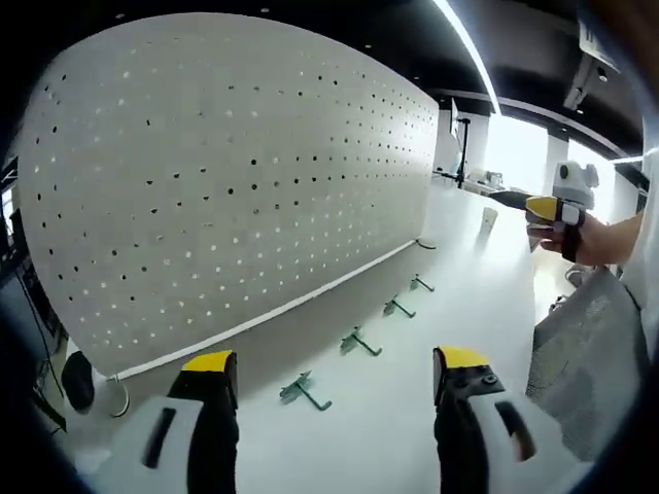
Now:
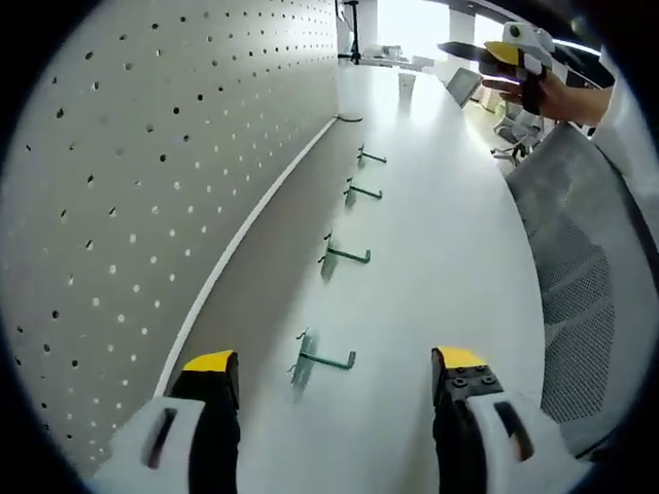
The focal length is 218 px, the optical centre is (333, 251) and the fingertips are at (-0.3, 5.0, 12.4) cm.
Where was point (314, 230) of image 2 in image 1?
[350, 320]
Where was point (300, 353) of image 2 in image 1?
[296, 382]
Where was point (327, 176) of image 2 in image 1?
[382, 287]
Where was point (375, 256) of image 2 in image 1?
[384, 354]
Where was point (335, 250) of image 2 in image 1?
[357, 338]
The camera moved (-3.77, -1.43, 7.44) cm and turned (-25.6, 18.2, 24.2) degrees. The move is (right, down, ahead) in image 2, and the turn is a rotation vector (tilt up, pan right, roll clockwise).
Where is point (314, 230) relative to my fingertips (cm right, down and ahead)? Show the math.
Match in image 1: (350, 320)
Lens distortion: too large to triangulate
Depth ≈ 22.8 cm
Right of the camera = (x - centre x) * depth / focal length = (314 - 333) * 22.8 / 218 = -2.0 cm
Down from the camera = (y - centre y) * depth / focal length = (230 - 251) * 22.8 / 218 = -2.2 cm
Offset = (right, down, depth) - fingertips = (-2.0, -2.2, 22.8) - (-0.3, 5.0, 12.4) = (-1.7, -7.2, 10.4) cm
Between the fingers? no
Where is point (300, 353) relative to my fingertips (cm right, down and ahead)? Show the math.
Match in image 1: (296, 382)
Lens distortion: too large to triangulate
Depth ≈ 15.0 cm
Right of the camera ≈ -2.4 cm
Down from the camera ≈ 7.7 cm
Offset = (right, down, depth) - fingertips = (-2.4, 7.7, 15.0) - (-0.3, 5.0, 12.4) = (-2.1, 2.7, 2.6) cm
Between the fingers? no
